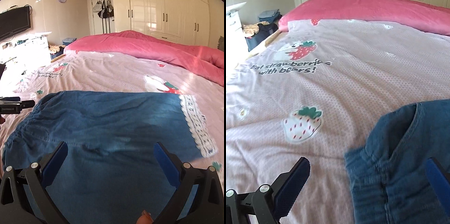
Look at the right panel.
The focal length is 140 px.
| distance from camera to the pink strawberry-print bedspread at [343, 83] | 10 inches |
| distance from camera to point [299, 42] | 17 inches |
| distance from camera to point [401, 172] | 5 inches |
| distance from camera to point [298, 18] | 22 inches |
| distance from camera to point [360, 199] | 5 inches |
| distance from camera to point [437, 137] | 6 inches |
